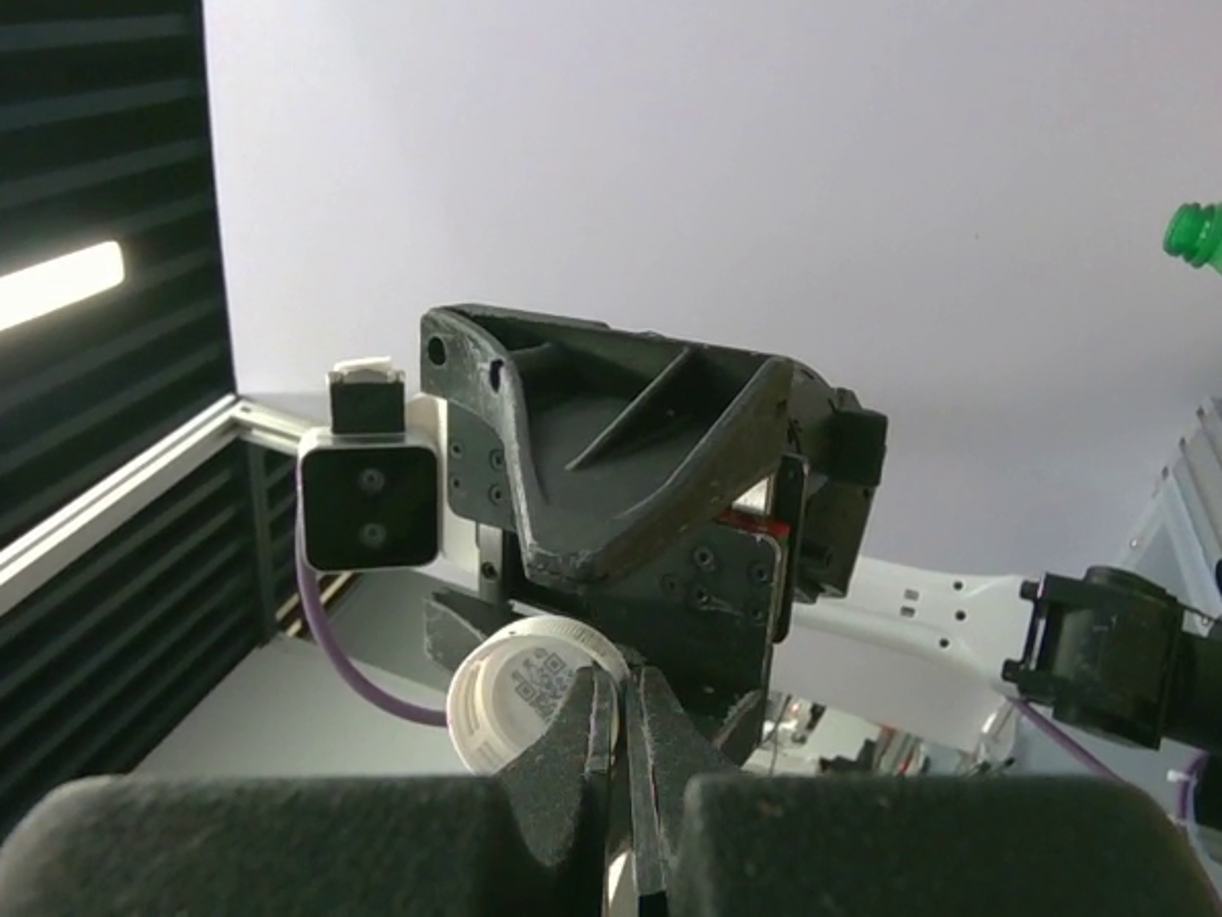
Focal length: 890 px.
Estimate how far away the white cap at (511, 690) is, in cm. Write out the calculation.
True size ≈ 3.0 cm
Edge pixels: (449, 736), (595, 630)
Apparent size = √((595 − 449)² + (736 − 630)²) = 180 px
Distance = focal length × true size / apparent size = 890 × 3.0 / 180 = 14.8 cm
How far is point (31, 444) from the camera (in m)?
2.364
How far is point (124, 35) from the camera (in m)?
2.261
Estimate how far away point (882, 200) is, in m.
0.698
